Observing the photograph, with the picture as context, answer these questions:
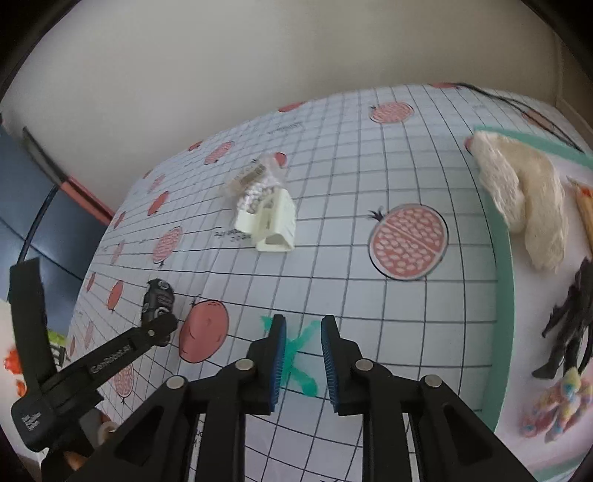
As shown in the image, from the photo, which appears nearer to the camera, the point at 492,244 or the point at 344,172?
the point at 492,244

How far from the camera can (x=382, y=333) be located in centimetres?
13.8

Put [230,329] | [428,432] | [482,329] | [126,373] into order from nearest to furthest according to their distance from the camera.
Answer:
[428,432] → [482,329] → [230,329] → [126,373]

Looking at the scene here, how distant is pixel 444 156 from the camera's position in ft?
0.60

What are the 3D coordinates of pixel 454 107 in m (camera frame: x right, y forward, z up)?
(0.219, 0.211, 0.218)

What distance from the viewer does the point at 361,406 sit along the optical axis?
0.202ft

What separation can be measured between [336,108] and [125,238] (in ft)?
1.77

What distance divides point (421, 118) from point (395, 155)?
3.73 inches

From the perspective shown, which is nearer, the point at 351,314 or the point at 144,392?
the point at 351,314

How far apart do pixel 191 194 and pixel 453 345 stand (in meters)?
0.41

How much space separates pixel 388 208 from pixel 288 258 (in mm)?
97

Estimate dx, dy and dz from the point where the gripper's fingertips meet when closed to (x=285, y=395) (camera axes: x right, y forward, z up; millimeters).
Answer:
(-12, 13, -59)

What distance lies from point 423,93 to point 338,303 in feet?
1.17

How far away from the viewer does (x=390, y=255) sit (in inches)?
6.37

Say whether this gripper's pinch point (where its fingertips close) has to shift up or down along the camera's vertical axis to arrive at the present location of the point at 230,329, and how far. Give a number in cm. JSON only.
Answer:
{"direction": "down", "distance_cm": 2.3}

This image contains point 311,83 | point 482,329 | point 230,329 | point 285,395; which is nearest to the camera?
point 482,329

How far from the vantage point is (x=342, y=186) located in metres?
0.21

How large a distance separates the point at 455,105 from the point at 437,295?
0.29 metres

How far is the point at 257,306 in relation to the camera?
18.8 cm

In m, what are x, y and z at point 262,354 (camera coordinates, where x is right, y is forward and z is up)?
(-0.015, 0.086, -0.038)

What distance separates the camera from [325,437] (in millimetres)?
117

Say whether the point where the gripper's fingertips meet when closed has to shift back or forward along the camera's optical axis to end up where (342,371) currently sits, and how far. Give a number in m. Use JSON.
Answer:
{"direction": "back", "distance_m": 0.055}

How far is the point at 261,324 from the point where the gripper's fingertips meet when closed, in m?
0.06

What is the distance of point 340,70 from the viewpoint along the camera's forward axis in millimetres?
348

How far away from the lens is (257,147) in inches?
13.14

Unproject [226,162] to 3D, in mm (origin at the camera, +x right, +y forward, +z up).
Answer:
(-127, 353, 171)
